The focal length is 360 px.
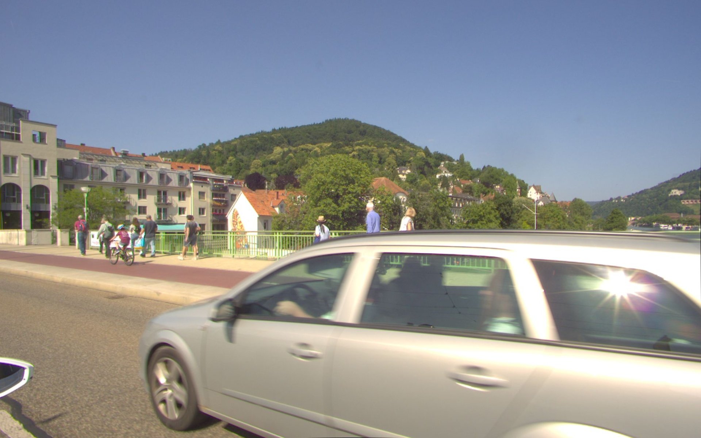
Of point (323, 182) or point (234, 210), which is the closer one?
point (323, 182)

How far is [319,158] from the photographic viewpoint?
42696 mm

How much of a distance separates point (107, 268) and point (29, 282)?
187 cm

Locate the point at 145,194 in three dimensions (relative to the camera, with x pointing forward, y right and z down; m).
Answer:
(57.95, -33.27, -4.88)

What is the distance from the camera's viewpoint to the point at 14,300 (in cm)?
758

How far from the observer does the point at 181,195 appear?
66.0m

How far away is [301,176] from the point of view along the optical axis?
42478mm

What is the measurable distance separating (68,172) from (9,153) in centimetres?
655

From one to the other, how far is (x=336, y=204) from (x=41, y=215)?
42524mm

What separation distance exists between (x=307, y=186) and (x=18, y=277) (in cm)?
2625

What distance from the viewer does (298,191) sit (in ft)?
127

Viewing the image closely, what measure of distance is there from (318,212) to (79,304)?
2809 centimetres

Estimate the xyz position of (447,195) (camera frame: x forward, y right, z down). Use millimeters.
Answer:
(65560, 17711, -5408)

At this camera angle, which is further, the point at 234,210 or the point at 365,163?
the point at 234,210

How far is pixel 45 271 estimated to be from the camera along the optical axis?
11138mm

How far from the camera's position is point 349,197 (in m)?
35.8

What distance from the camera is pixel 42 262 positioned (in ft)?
45.1

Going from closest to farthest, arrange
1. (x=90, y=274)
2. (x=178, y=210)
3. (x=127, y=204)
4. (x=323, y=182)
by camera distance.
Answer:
(x=90, y=274), (x=323, y=182), (x=127, y=204), (x=178, y=210)

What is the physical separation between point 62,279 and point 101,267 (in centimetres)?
158

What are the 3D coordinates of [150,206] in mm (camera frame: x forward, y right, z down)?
(58279, -32570, -3062)

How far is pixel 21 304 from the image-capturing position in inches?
282

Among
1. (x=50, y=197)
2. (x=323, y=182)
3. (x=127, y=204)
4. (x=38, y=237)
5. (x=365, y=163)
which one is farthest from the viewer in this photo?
(x=127, y=204)

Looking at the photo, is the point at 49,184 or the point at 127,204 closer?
the point at 49,184
